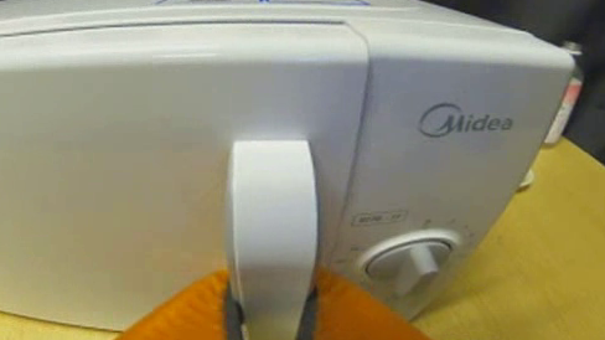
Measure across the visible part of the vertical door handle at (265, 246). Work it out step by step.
True span ~ 2.3 cm
Edges: (228, 246), (317, 246)
Span in the image = 317 - 228 = 89 px
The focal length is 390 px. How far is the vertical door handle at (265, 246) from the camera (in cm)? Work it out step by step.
Depth = focal length * true span / span in the image = 390 * 2.3 / 89 = 10.1 cm
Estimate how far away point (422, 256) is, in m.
0.137
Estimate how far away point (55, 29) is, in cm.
11.0
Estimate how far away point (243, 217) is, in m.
0.098
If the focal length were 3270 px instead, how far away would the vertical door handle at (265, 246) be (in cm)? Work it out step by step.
Depth = focal length * true span / span in the image = 3270 * 2.3 / 89 = 84.5 cm
